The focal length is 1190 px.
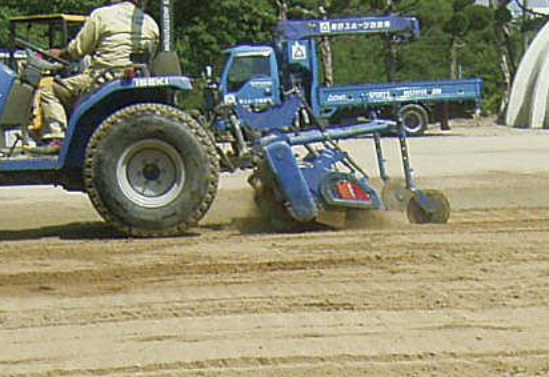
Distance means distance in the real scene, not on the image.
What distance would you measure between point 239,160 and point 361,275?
342 cm

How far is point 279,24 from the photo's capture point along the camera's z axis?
28664 millimetres

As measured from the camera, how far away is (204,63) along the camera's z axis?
36.2 metres

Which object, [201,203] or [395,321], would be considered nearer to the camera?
[395,321]

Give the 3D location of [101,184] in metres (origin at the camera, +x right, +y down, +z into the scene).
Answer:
(-1.38, -0.03, 9.57)

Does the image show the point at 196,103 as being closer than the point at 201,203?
No

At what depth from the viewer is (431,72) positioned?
59.5 m

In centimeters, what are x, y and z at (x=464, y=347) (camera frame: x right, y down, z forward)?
(95, 80, 598)

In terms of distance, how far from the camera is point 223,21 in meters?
36.1

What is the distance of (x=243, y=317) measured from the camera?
6.74 meters

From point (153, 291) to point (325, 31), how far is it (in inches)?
880

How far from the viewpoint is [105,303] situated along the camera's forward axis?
7196mm

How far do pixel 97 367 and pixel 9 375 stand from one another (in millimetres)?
420

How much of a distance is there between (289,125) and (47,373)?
20.6 ft

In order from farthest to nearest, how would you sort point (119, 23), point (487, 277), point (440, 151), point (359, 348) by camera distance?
point (440, 151)
point (119, 23)
point (487, 277)
point (359, 348)

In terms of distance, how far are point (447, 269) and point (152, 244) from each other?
265 centimetres

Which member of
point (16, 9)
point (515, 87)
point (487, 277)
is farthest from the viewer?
point (515, 87)

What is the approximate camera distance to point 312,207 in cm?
966

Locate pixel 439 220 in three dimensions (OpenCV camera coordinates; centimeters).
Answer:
(145, 28, 1056)

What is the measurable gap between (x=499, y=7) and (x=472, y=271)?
155 feet

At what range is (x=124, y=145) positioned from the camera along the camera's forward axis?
9616mm

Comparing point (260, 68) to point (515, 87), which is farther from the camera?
point (515, 87)

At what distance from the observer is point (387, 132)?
1057 centimetres
